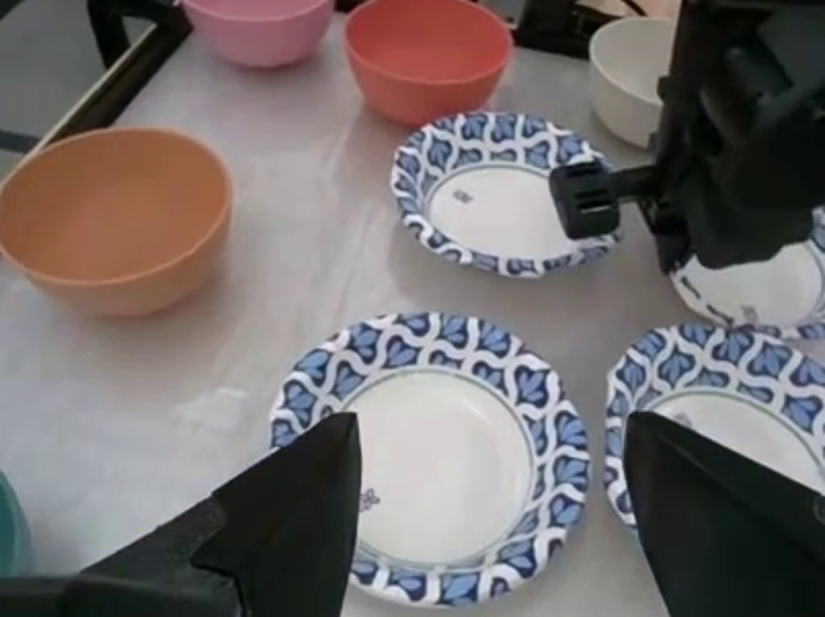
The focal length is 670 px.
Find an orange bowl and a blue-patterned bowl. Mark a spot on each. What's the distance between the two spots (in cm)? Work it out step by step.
Orange bowl: at (107, 218), depth ≈ 49.6 cm
Blue-patterned bowl: at (473, 495), depth ≈ 41.0 cm
Gap in the image plane ≈ 32.6 cm
Depth gap = 49.6 - 41.0 = 8.6 cm
Straight-line distance = √(gap in the image plane² + depth gap²) = √(32.6² + 8.6²) = 33.7 cm
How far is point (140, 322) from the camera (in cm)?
47.2
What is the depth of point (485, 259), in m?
0.48
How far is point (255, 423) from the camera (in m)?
0.43
